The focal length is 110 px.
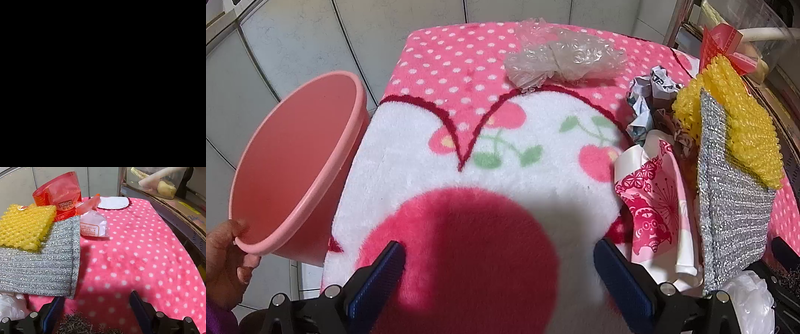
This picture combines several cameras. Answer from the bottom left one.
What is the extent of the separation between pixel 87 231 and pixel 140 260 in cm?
9.1

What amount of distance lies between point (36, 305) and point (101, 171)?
3.114ft

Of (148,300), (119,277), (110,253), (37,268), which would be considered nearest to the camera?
(37,268)

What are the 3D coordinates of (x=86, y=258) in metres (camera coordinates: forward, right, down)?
(0.153, -0.024, 0.012)

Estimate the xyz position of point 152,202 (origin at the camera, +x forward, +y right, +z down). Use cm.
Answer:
(29.5, 15.6, -15.4)

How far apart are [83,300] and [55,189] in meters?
0.15

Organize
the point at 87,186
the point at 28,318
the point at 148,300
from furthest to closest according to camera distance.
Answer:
the point at 87,186
the point at 148,300
the point at 28,318

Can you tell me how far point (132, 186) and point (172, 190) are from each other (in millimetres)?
146

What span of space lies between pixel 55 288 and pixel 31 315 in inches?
1.45

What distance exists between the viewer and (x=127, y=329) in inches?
3.45

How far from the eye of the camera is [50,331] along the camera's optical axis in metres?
0.06

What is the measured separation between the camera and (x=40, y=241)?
91mm

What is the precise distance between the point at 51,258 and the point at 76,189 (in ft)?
0.38

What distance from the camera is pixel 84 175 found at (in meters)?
0.69

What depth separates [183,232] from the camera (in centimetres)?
23.5

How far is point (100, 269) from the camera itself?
0.461ft

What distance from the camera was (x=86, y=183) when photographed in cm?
75.0

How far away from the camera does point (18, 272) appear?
0.264 ft

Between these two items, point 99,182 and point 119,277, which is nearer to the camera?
point 119,277

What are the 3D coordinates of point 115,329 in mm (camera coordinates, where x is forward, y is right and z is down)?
(82, 12, 73)

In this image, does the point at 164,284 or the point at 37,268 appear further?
the point at 164,284

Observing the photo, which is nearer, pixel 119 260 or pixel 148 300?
pixel 148 300

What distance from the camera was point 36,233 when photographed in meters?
0.09
